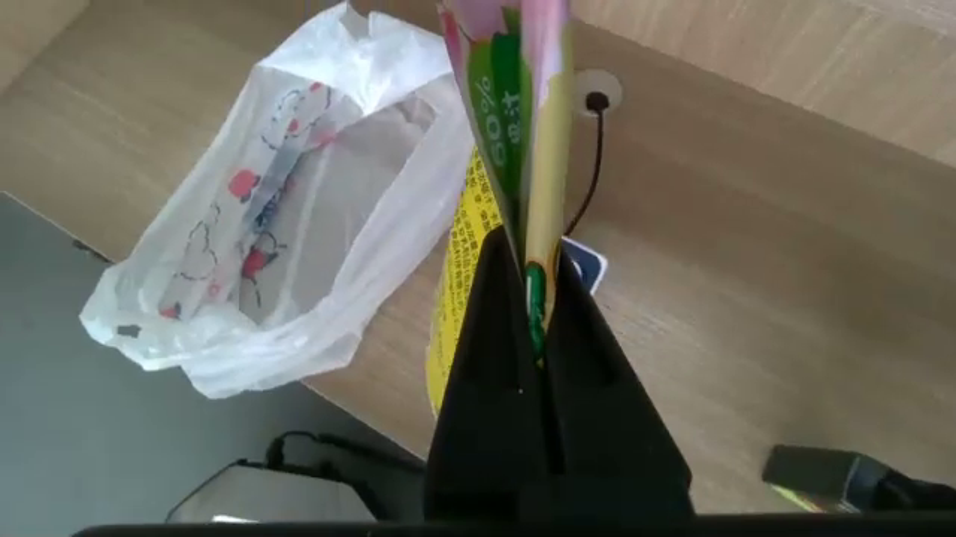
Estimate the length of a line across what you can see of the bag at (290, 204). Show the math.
Real span ≈ 20.7 cm
Opposite edges: (210, 146), (399, 284)
Span in pixels = sqrt((399 - 210)^2 + (284 - 146)^2) = 234 px
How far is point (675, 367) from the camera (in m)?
0.43
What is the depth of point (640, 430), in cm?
7.3
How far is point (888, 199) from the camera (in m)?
0.47
